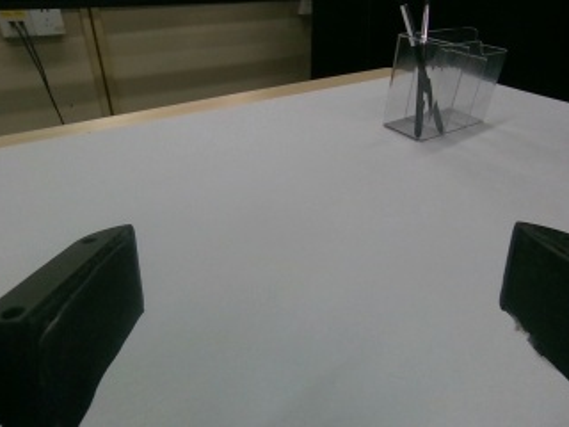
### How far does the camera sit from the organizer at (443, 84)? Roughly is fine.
Maybe 391 mm.

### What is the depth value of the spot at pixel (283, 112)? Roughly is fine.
476 mm, roughly.

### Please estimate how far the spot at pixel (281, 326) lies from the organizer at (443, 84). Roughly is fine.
Looks like 311 mm.

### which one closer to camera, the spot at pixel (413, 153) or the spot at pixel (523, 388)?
That's the spot at pixel (523, 388).

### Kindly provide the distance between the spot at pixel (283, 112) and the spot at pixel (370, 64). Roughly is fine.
Looks like 1180 mm.

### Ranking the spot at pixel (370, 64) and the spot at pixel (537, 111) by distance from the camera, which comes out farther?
The spot at pixel (370, 64) is further.

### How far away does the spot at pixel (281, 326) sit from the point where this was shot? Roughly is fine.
Somewhere near 209 mm.

